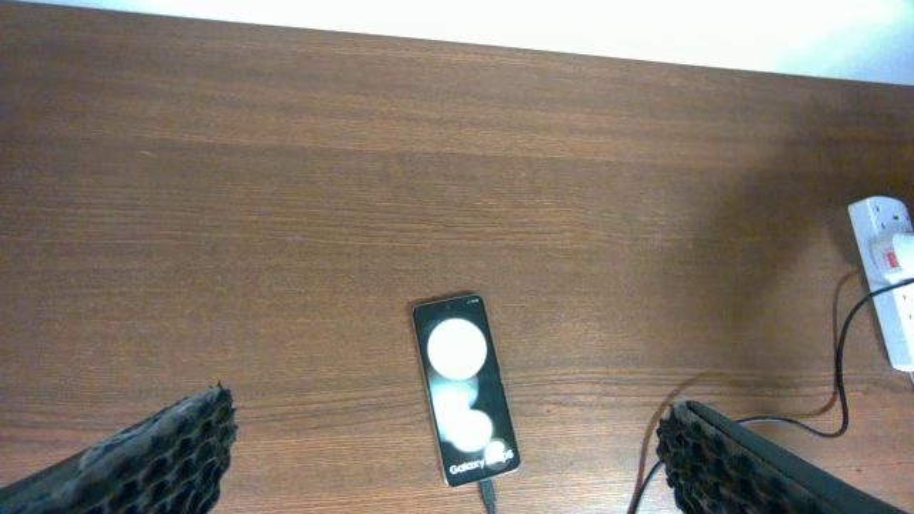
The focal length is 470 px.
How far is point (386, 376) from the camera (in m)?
0.430
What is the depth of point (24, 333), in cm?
38.6
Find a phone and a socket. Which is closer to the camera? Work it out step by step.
Phone: at (474, 429), depth ≈ 42.5 cm
Socket: at (880, 216), depth ≈ 56.1 cm
Depths: 42.5 < 56.1
Closer: phone
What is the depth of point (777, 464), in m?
0.067
